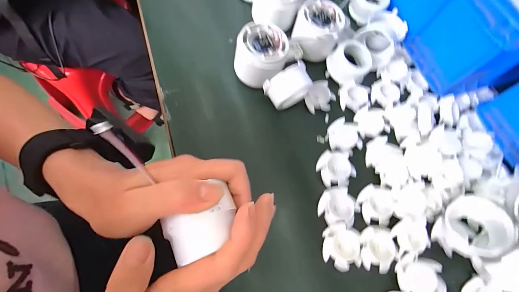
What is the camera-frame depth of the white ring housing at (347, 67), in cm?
34.1
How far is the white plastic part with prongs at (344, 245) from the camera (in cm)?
26.3
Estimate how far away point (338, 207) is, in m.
0.272
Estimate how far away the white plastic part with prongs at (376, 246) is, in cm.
26.7
